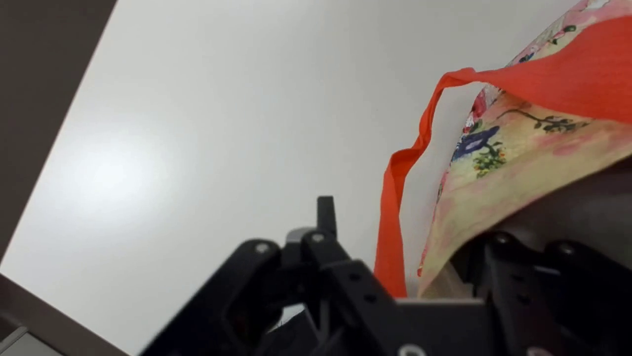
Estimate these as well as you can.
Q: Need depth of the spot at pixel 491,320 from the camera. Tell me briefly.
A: The spot at pixel 491,320 sits about 3.5 inches away.
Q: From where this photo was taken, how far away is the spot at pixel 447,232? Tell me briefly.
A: About 5.5 inches.
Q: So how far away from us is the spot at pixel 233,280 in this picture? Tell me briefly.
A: Close to 4.0 inches.
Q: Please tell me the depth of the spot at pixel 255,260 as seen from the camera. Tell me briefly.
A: 4.3 inches, roughly.
